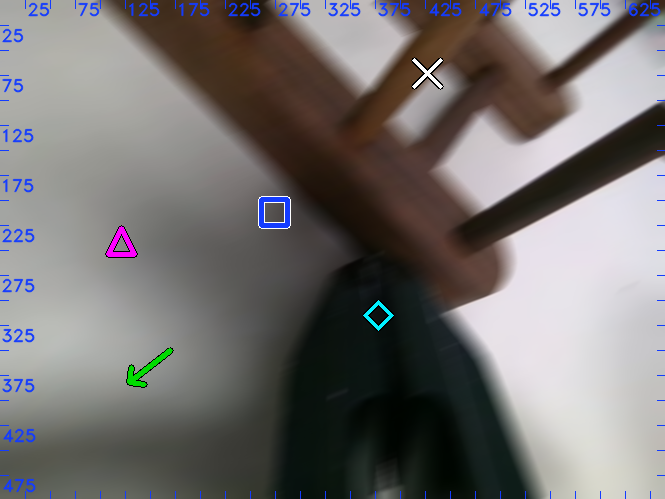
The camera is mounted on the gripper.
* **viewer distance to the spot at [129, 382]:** 7.8 cm
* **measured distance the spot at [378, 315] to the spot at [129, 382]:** 4.9 cm
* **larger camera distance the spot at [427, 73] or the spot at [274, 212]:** The spot at [274, 212]
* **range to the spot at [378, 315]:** 7.7 cm
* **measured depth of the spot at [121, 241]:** 8.7 cm
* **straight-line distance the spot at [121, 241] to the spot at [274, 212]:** 3.6 cm
